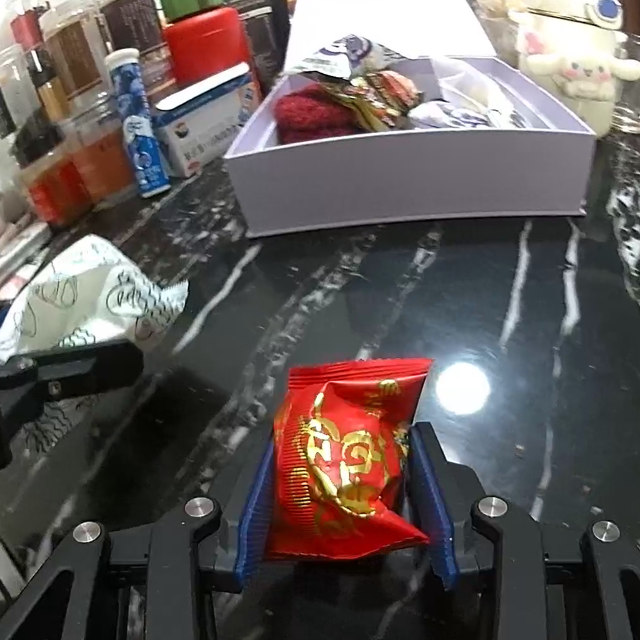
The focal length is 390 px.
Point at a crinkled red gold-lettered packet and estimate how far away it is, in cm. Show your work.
Location: (341, 423)
Endpoints: (275, 457), (405, 460)
Apparent span = √((405 - 275)² + (460 - 457)²) = 130 px
Actual span ≈ 3.6 cm
Distance from the camera = focal length · actual span / apparent span = 390 · 3.6 / 130 = 10.8 cm
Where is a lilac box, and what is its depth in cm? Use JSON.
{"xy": [436, 172], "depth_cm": 20.5}
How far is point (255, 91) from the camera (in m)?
0.36
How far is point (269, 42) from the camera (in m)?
0.42
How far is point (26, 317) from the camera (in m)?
0.11
